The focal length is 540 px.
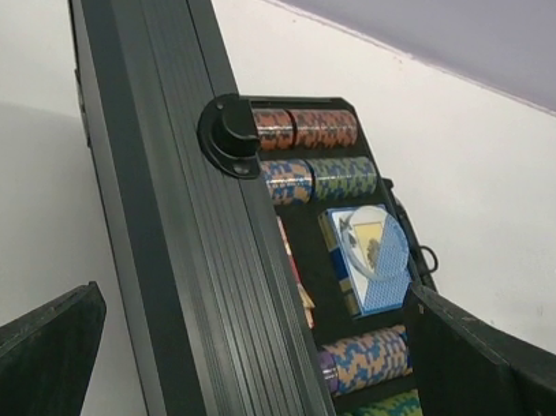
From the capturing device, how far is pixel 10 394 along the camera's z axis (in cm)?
9.7

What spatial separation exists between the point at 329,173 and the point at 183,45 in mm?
270

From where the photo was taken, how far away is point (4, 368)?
0.313 feet

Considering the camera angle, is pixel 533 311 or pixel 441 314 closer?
pixel 441 314

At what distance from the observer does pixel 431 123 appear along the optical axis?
0.658 m

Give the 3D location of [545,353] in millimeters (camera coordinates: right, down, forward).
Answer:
(49, 27, 96)

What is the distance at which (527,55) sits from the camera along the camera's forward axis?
70.8 centimetres

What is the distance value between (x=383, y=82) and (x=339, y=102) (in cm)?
15.6

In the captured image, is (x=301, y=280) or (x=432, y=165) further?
(x=432, y=165)

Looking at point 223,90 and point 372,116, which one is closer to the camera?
point 223,90

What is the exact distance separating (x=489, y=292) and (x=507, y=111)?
29.5cm

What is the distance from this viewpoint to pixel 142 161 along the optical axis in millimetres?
173

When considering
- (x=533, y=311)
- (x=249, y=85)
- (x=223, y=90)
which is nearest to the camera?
(x=223, y=90)

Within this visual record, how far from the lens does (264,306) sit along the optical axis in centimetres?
16.5

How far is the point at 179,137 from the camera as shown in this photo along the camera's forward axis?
18.0cm

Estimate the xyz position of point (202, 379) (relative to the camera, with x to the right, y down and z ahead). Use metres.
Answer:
(-0.021, 0.049, 0.149)

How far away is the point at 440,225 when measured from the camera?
0.587m

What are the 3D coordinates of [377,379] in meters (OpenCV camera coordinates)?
(0.075, 0.130, 0.399)

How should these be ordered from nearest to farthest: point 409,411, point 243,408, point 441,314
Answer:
point 441,314 < point 243,408 < point 409,411

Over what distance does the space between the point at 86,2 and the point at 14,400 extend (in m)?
0.153

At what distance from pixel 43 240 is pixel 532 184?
23.24 inches

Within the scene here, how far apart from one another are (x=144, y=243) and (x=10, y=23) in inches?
15.44

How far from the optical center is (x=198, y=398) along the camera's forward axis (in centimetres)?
14.7
